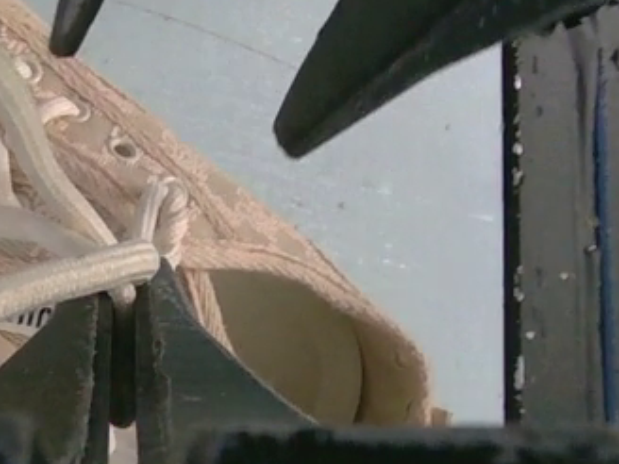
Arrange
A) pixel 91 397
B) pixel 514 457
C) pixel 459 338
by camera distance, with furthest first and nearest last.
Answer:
pixel 459 338, pixel 91 397, pixel 514 457

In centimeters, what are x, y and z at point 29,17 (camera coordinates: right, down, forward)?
(-7.1, -5.5, 19.6)

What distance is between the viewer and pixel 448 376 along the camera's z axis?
0.347 m

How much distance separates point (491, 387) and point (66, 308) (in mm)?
280

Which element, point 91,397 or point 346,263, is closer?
point 91,397

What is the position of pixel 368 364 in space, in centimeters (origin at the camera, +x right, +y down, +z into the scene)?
(1.3, 3.2, 20.5)

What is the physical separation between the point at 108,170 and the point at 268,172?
0.440ft

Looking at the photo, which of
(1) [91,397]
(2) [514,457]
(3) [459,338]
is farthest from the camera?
(3) [459,338]

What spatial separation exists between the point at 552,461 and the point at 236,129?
26.5 centimetres

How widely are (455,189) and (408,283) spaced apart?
5.3cm

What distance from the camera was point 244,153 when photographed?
0.970 ft

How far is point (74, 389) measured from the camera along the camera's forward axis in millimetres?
83

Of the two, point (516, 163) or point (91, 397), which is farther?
point (516, 163)

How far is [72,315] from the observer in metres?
0.106

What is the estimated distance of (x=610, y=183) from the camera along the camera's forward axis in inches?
17.14

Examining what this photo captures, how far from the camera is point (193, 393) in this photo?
8.5 centimetres

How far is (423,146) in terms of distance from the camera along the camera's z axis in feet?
1.176

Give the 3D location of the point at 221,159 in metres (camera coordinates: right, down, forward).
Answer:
(-0.032, -0.026, 0.289)

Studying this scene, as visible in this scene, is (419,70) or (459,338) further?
(459,338)

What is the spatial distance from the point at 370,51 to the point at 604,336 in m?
0.303

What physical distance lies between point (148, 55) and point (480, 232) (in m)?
0.172

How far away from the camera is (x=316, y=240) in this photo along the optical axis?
312mm

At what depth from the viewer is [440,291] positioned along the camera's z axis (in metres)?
0.352
